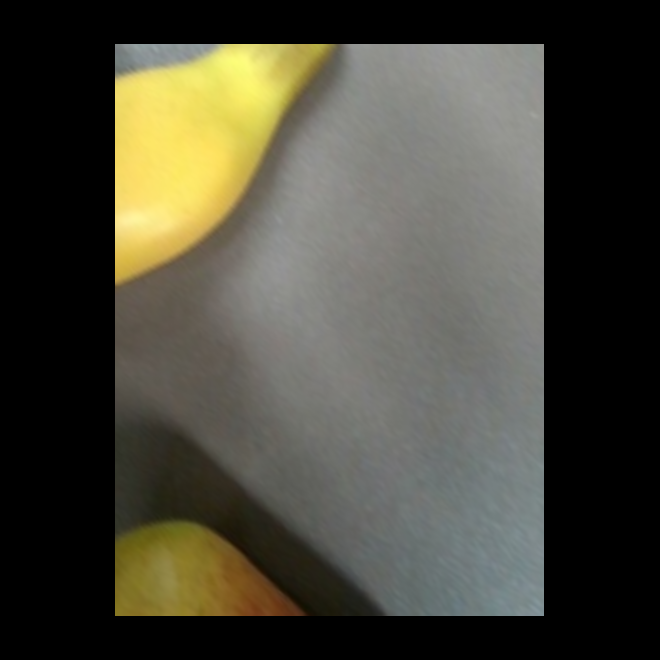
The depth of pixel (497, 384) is 163 mm.
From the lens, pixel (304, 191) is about 159 mm away.
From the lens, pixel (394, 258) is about 161 mm away.
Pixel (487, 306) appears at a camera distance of 162 mm.
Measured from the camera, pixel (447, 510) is 164 mm away.
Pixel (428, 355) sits 162 mm from the camera.
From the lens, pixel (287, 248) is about 160 mm away.
